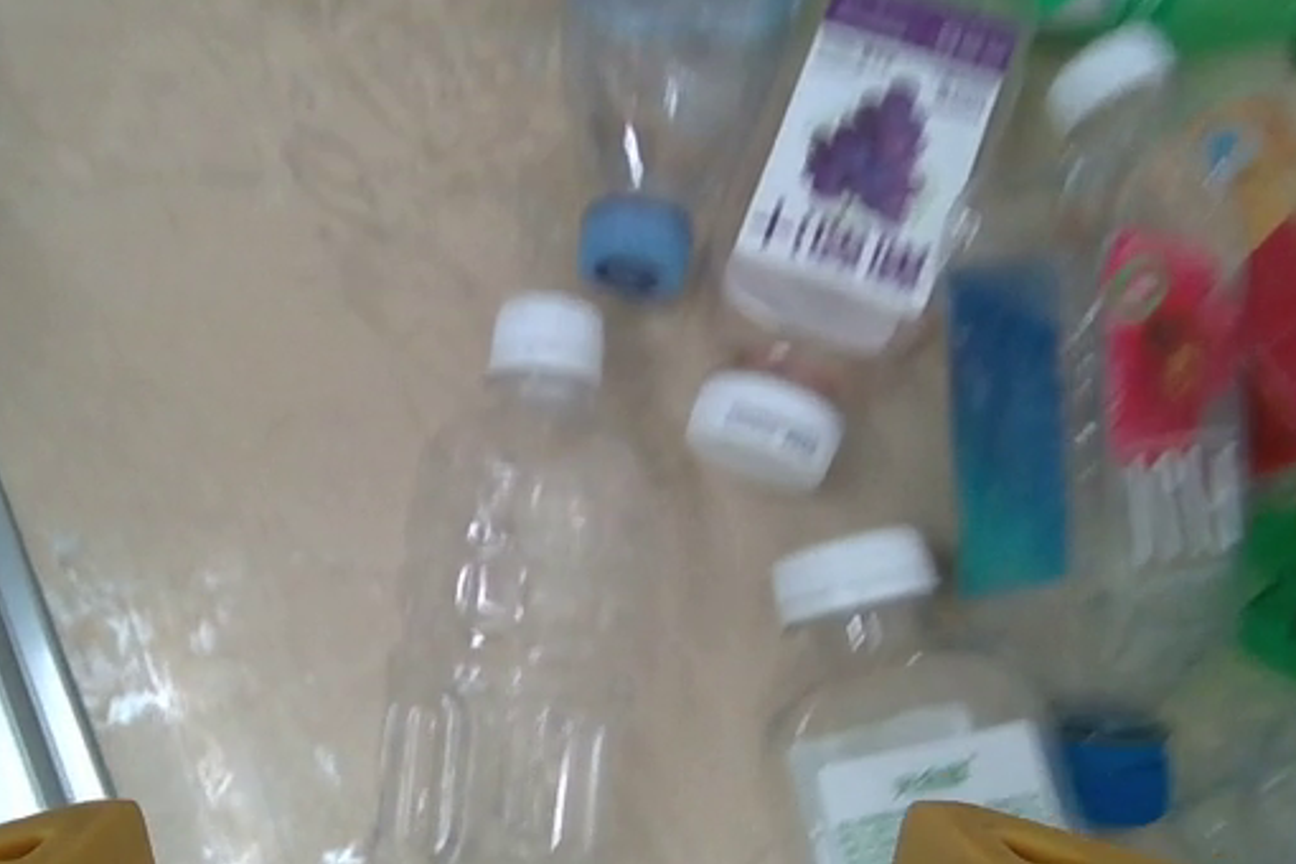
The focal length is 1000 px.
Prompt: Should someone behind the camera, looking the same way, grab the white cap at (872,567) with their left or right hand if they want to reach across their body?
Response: left

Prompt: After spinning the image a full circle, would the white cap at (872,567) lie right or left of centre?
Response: right

